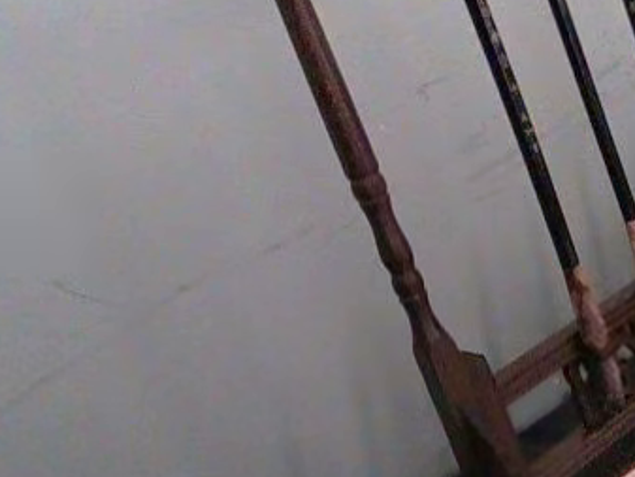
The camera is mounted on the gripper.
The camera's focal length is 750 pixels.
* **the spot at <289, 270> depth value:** 396 millimetres
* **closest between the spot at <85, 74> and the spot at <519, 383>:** the spot at <519, 383>
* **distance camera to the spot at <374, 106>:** 397 millimetres
